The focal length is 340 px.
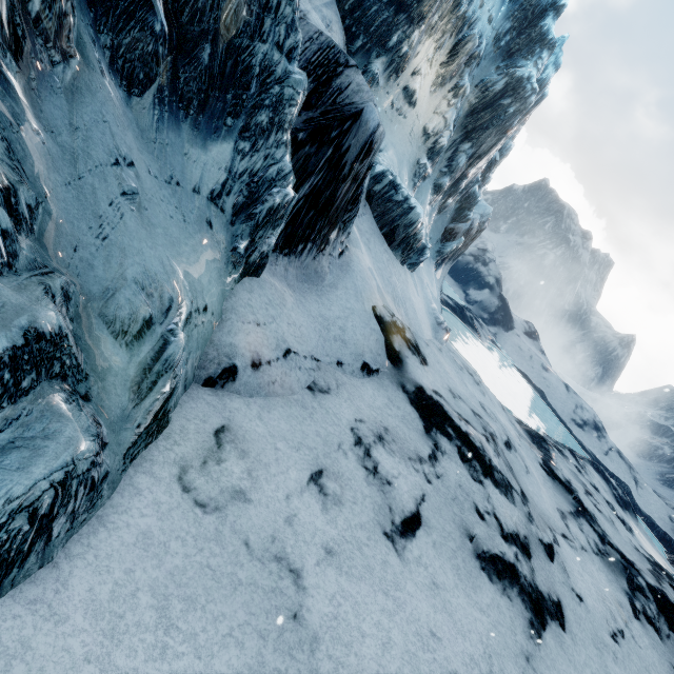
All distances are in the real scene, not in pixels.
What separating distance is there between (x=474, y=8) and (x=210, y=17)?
47.5 feet

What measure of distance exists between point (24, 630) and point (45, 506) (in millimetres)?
824

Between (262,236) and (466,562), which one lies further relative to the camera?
(466,562)

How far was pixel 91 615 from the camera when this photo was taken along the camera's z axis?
6.66ft

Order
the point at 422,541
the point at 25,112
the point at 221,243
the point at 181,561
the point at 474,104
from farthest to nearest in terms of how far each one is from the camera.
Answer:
1. the point at 474,104
2. the point at 422,541
3. the point at 221,243
4. the point at 181,561
5. the point at 25,112

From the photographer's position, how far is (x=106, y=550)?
2.27 meters

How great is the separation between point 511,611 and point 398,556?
2.56 metres

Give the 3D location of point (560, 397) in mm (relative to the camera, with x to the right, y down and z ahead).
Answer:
(25587, 6924, 38531)

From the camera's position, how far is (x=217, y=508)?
9.71ft

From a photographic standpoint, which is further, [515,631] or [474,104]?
[474,104]

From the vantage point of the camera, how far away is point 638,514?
28859 mm

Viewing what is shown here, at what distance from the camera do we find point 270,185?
13.0 ft

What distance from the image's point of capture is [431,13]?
10633mm

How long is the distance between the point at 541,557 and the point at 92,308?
8.71 m

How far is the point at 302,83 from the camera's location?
157 inches

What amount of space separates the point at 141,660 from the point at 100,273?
2485 millimetres

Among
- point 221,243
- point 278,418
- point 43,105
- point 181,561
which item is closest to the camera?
point 43,105

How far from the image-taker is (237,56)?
342 cm

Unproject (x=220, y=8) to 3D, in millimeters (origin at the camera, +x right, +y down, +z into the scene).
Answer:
(-1054, -2972, 3053)

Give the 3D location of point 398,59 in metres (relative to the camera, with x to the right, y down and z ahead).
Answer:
(1.99, -8.96, 10.88)

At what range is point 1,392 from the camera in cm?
159

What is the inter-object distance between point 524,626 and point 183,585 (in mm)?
5392

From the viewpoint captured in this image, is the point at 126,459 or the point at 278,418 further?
the point at 278,418
